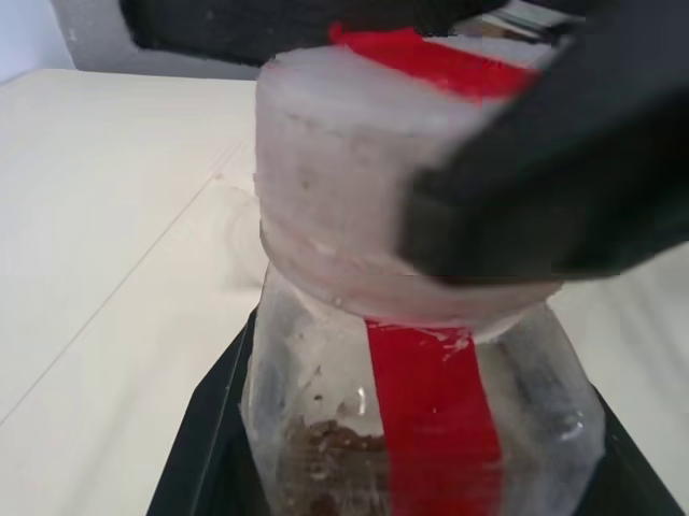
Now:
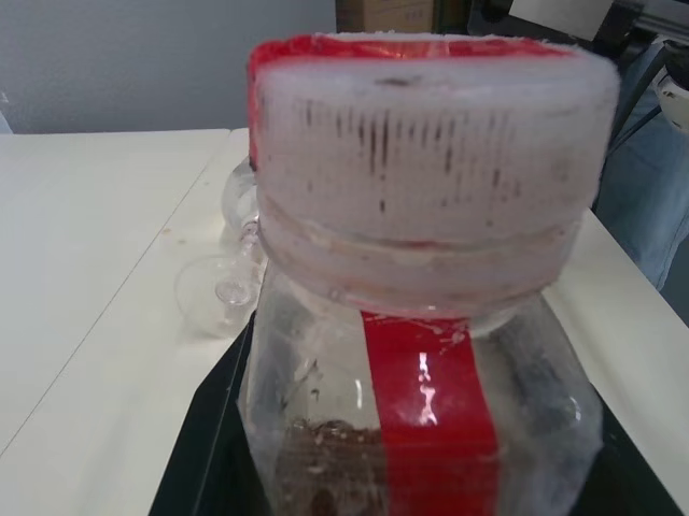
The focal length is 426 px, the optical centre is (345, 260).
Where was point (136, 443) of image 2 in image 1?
[180, 374]
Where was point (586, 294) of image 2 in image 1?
[649, 292]
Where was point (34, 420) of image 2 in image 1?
[86, 340]
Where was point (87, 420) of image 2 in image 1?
[135, 347]
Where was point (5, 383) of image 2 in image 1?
[60, 301]
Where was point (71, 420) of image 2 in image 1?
[120, 345]
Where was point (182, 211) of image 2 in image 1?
[237, 159]
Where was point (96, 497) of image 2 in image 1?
[140, 419]
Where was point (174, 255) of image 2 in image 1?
[227, 201]
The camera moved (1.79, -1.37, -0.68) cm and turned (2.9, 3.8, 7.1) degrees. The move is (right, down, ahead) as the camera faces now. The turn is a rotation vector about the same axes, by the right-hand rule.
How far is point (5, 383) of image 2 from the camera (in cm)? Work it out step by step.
Match in image 1: (60, 301)
Lens distortion: too large to triangulate
Depth by eye ≈ 26.6 cm
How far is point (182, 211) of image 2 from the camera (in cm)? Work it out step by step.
Match in image 1: (237, 159)
Lens distortion: small
Without the rotation = (237, 159) rotated by (-2.9, -3.8, -7.1) degrees = (197, 196)
Parallax in x = 197 − 182 = 15 px
Pixels from centre = 197 − 345 = -148 px
Depth = (focal length × move right − pixels from centre × move ahead) / parallax = (426 × 1.79 − (-148) × (-0.68)) / 15 = (762.54 − 100.64) / 15 = 661.9 / 15 = 44.1 cm
